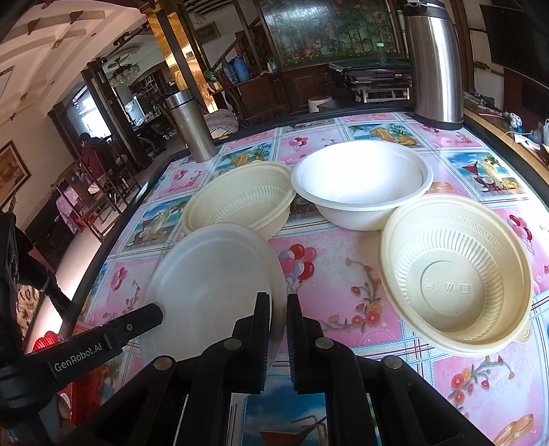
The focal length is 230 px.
Q: What distance separates point x=200, y=80 from the camera?
A: about 263.1 centimeters
Q: I need to know if point x=156, y=205 is closer than 20 centimeters to the camera. (yes/no)
A: no
Q: Give me the range from the camera to point x=314, y=175.
A: about 26.0 centimeters
